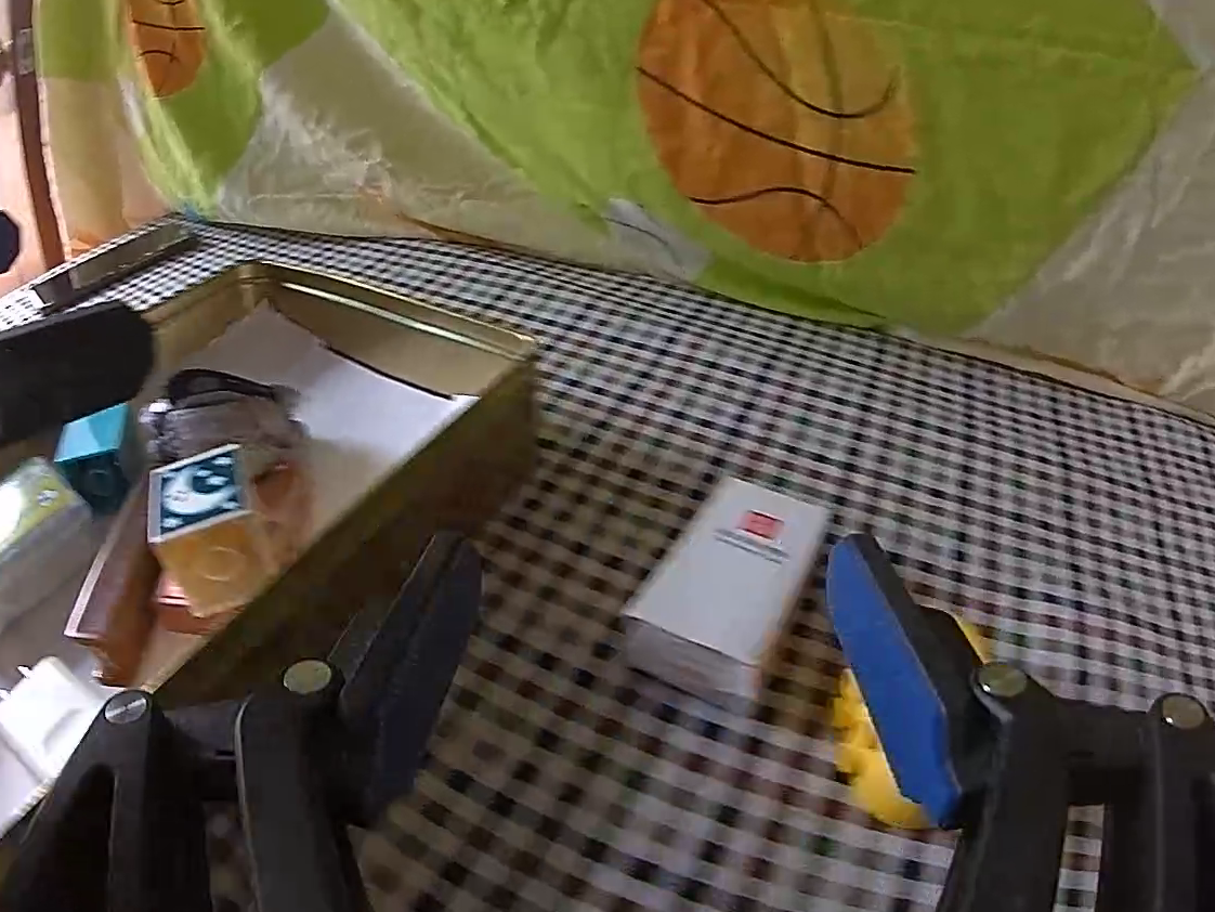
From the camera's point of view, which is nearer: the tabletop @ [1131, 493] or the white box @ [735, 585]? the white box
How wide is the white box @ [735, 585] from the gripper's point of view? Roughly is fine. 4 centimeters
Distance, the tabletop @ [1131, 493] to the white box @ [735, 585]? Roughly is fine. 23 centimeters
